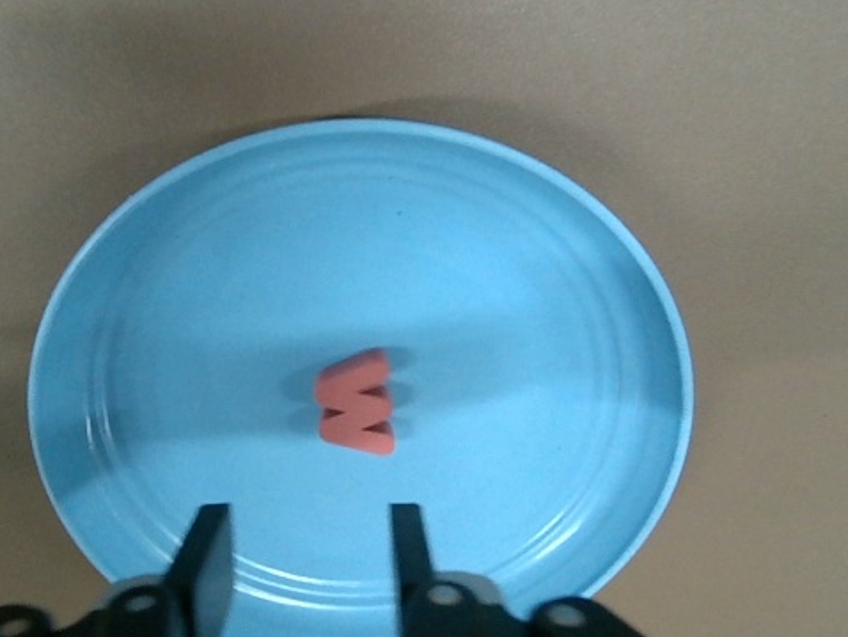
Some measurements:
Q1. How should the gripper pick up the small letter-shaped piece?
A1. Close the jaws gently on its opposite sides and lift it straight up.

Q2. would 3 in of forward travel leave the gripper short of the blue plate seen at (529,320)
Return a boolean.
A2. False

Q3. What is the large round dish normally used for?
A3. It is normally used for serving or holding food.

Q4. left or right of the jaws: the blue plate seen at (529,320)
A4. Right

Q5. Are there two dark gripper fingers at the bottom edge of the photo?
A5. Yes, two dark gripper fingers are visible there.

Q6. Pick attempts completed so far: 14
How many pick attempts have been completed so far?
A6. 14 pick attempts.

